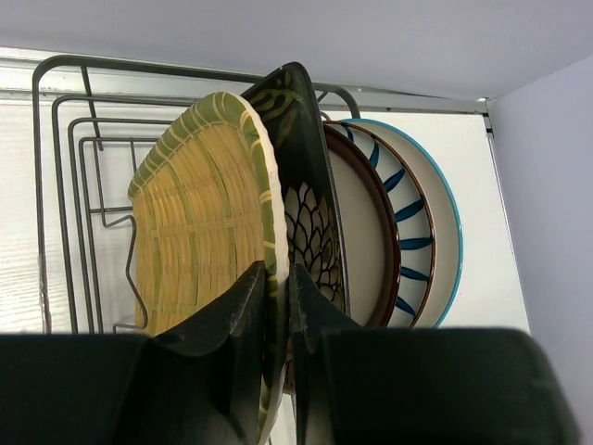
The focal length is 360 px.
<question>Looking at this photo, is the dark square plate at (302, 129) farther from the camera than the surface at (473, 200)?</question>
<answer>nope</answer>
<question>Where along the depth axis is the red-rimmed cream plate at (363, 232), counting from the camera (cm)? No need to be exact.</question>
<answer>24 cm</answer>
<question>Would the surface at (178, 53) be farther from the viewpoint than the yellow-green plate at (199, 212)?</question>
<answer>yep</answer>
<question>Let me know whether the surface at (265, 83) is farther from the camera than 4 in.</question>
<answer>yep</answer>
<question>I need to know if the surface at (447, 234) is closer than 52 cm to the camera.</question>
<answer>yep</answer>
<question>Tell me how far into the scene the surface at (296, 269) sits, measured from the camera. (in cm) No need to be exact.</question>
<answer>13 cm</answer>
